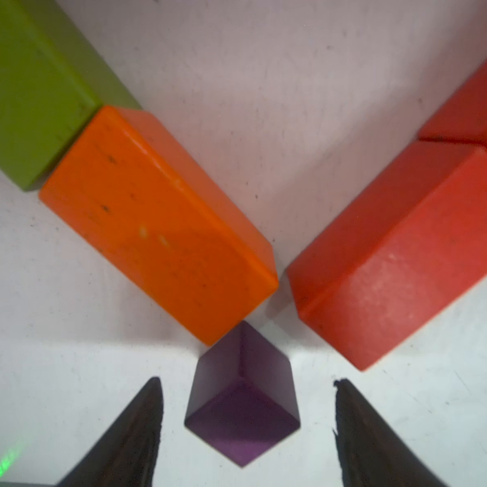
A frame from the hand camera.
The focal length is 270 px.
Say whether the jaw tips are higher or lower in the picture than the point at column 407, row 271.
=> In the picture, the jaw tips appear lower than the point at column 407, row 271.
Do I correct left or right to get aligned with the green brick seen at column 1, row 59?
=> Left, judging by the image.
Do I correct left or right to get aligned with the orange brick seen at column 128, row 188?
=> Left, judging by the image.
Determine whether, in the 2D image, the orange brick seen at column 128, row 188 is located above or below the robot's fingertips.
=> In the 2D image, the orange brick seen at column 128, row 188 is above the robot's fingertips.
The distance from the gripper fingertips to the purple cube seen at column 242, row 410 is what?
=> About 0.8 cm from the purple cube seen at column 242, row 410.
